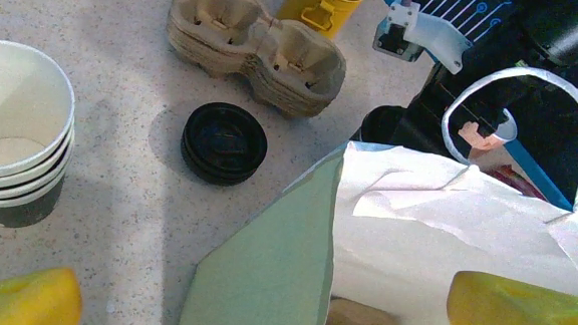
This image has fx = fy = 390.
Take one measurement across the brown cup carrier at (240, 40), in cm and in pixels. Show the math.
Physical span ≈ 20.9 cm
Opposite edges: (173, 0), (335, 96)
Apparent span = sqrt((335 - 173)^2 + (96 - 0)^2) = 188 px
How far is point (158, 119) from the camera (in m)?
0.439
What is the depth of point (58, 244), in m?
0.345
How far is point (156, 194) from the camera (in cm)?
40.0
